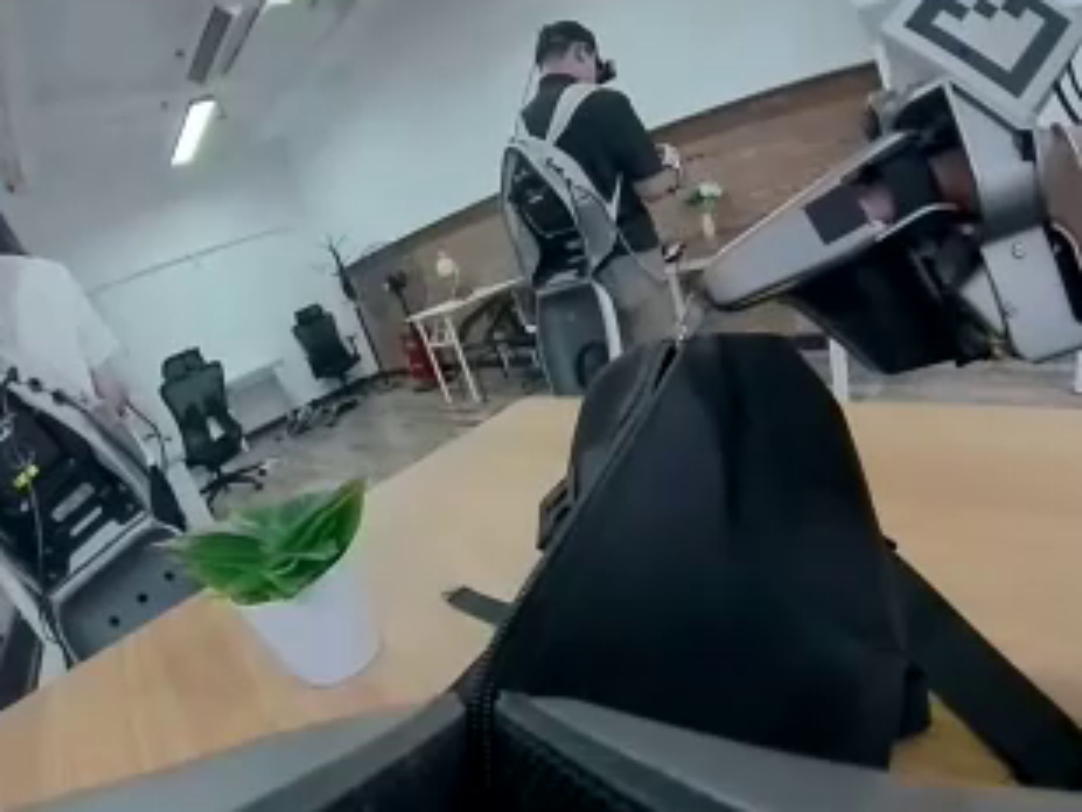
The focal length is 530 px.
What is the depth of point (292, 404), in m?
5.782
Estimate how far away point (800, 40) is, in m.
1.886
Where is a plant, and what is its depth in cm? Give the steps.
Position in the image: (267, 554)
Opposite edges: (193, 574), (356, 530)
Size in pixels = √((356 − 193)² + (574 − 530)²) = 169 px
Real size ≈ 12.1 cm
Distance = focal length × real size / size in pixels = 530 × 12.1 / 169 = 37.9 cm
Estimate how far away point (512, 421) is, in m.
0.838
